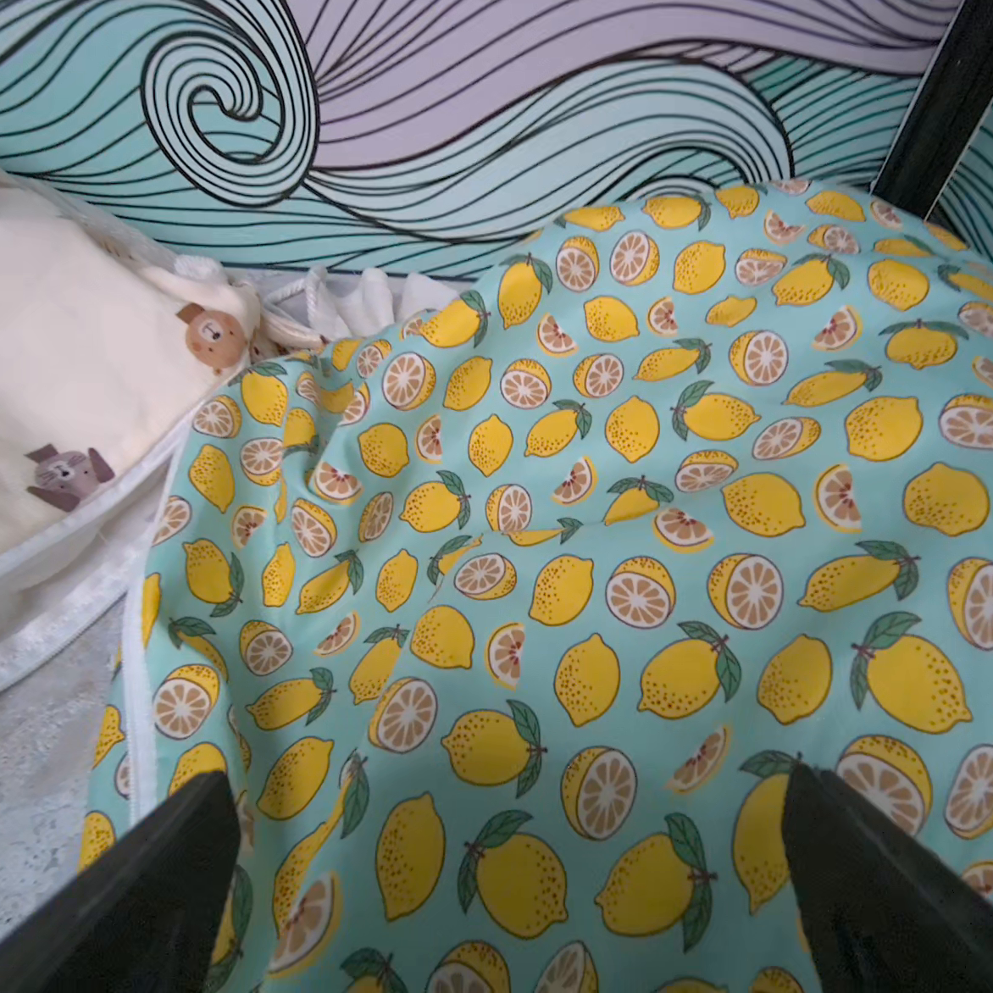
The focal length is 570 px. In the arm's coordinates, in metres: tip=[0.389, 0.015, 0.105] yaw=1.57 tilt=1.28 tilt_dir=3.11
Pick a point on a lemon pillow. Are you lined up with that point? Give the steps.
Lemon pillow: pixel (727, 550)
Where the gripper would land if it went straight down: (467, 890)
Error right in the picture ≈ 0.073 m
Error up in the picture ≈ 0.078 m
Picture right, in the arm's axes = (cos(yaw), sin(yaw)) = (cos(1.57), sin(1.57)) = (0.001, 1.000)
Picture up, in the arm's axes = (-sin(yaw), cos(yaw)) = (-1.000, 0.001)
Move = error right · picture right + error up · picture up = 0.073 · (0.001, 1.000) + 0.078 · (-1.000, 0.001) = (-0.078, 0.073) m
Target = tip + move = (0.389, 0.015) + (-0.078, 0.073) = (0.311, 0.088) m
Distance to move = √((-0.078)² + 0.073²) = 0.107 m
Lined up (within 0.02 m)? 0.107 ≥ 0.02, so no
